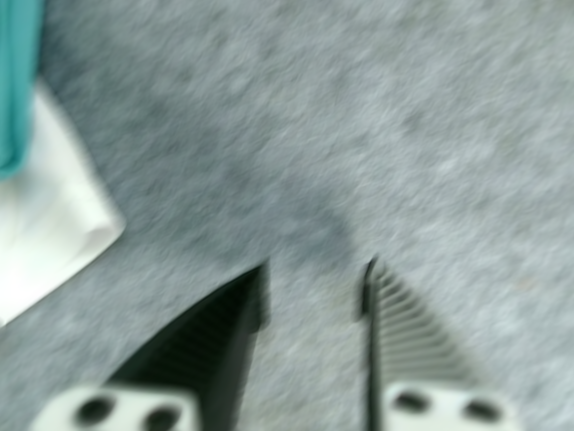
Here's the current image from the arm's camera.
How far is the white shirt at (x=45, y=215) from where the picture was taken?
11.8 centimetres
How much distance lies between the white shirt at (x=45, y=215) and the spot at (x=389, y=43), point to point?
11.3 centimetres
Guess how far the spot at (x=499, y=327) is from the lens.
13.8 centimetres
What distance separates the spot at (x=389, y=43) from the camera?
12.3 centimetres
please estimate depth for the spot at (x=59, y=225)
11.7 centimetres
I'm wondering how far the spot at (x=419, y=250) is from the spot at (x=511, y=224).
3.0 centimetres
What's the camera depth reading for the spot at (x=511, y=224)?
13.3 centimetres
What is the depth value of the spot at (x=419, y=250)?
13.5 centimetres
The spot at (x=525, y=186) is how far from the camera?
13.1 centimetres
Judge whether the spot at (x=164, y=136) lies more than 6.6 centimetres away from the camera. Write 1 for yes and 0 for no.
1
